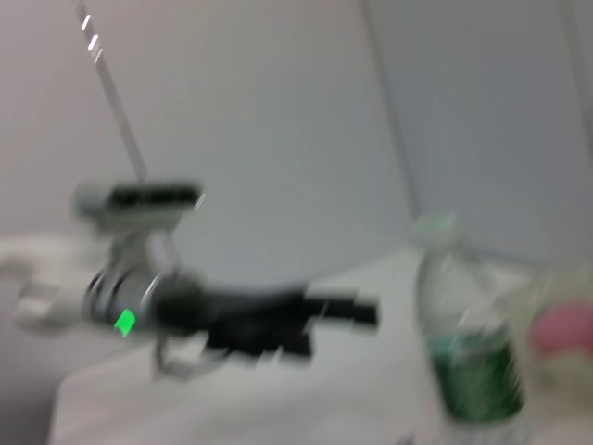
Along the viewing direction, how far away is the spot at (430, 348)? Reply in plain English.
About 39.6 cm.

Does the spot at (510, 89) appear closer to the camera than the spot at (195, 429) in this picture? Yes or no?
no

how far the spot at (510, 89) from the spot at (195, 429)
Reply in plain English.
I'd say 49.4 cm.

